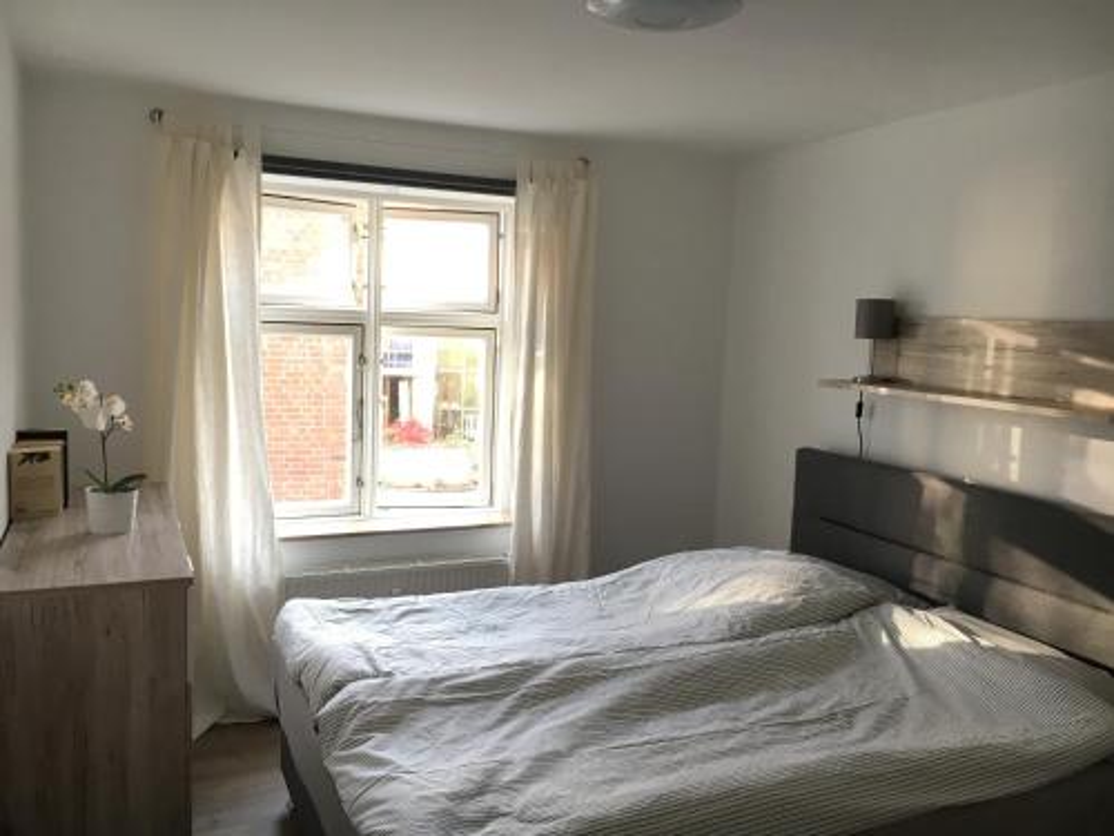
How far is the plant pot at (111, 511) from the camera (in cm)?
270.1
